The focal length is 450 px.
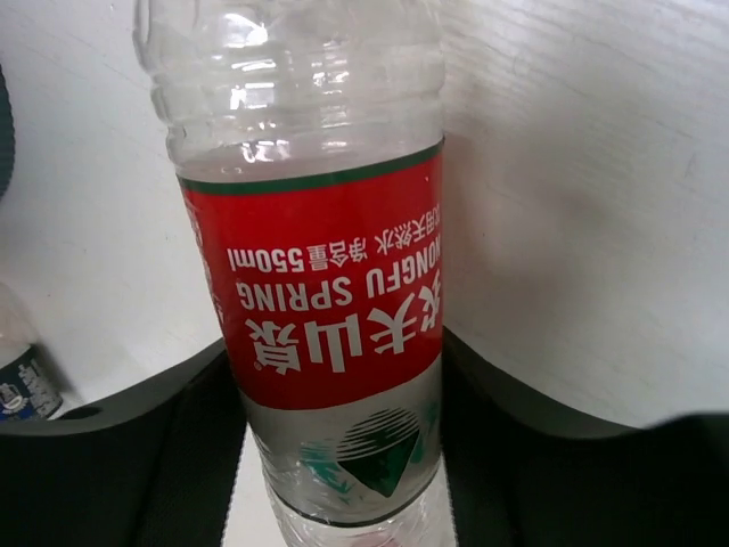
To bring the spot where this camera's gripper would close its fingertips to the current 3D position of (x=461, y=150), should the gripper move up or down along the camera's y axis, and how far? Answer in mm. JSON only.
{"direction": "up", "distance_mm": 52}

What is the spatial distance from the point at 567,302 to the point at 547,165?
4.1 centimetres

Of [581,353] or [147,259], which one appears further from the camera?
[147,259]

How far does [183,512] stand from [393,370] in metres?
0.05

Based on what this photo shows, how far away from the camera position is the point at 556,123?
11.0 cm

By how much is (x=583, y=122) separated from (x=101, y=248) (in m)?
0.20

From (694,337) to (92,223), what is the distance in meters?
0.23

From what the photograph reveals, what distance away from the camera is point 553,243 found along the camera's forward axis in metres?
0.12

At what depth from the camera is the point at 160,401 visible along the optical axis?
0.267 feet

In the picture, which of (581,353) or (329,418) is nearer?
(329,418)

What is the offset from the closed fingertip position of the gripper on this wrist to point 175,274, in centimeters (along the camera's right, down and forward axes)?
(-7.5, -1.9, 4.2)

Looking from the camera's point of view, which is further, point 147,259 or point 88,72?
point 147,259

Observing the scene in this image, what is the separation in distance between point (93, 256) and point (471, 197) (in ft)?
0.58

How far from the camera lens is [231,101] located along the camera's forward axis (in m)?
0.08

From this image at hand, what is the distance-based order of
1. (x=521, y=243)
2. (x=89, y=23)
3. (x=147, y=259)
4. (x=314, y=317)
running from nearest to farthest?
(x=314, y=317)
(x=521, y=243)
(x=89, y=23)
(x=147, y=259)

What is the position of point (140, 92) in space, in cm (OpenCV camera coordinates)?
(-7.8, -6.5, 15.4)

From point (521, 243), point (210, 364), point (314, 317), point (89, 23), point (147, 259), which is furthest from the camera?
point (147, 259)

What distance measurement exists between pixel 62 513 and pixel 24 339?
265mm

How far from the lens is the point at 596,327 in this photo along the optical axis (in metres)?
0.13

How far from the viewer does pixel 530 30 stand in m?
0.10

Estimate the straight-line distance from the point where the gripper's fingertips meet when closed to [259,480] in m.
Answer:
0.14

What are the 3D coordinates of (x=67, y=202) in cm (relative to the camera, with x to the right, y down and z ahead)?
(-13.3, -3.5, 19.7)

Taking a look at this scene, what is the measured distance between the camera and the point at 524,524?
0.226 feet

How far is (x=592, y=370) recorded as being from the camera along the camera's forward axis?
0.451 feet

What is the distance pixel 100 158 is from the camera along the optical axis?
17.6 cm

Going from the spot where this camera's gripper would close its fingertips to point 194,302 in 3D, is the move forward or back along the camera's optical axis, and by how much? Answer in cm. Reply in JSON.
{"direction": "forward", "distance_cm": 4.6}

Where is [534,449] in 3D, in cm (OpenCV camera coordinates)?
(2.3, 2.3, 6.1)
